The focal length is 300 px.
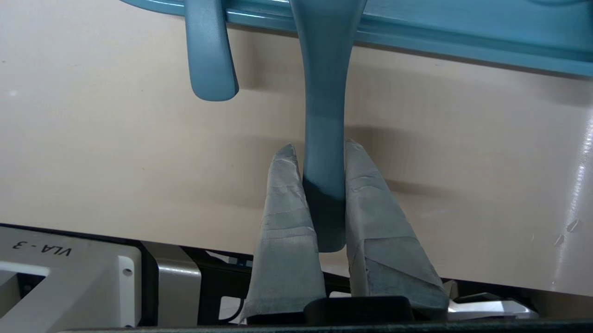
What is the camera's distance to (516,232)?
24.5cm

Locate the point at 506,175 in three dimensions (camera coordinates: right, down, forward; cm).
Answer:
(15.4, 0.6, 22.0)

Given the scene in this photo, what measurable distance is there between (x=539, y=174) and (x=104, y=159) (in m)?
0.319

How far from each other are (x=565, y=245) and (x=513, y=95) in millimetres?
155

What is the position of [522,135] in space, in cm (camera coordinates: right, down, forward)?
(15.4, -2.2, 20.4)

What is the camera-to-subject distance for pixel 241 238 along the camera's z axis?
24.8 cm

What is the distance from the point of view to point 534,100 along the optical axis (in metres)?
0.192

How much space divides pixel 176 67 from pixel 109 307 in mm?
313

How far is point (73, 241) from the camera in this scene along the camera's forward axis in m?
0.344

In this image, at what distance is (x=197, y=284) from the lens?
1.152 feet

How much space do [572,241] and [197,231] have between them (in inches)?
12.36

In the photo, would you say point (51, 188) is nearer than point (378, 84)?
No

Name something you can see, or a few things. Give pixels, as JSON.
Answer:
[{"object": "blue spoon tray", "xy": [463, 41]}]

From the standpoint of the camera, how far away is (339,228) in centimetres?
12.3

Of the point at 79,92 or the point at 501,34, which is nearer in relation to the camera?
the point at 501,34

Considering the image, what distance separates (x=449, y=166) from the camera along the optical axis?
0.216 m

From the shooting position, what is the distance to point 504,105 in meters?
0.194

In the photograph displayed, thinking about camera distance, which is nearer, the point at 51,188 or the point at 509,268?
the point at 51,188
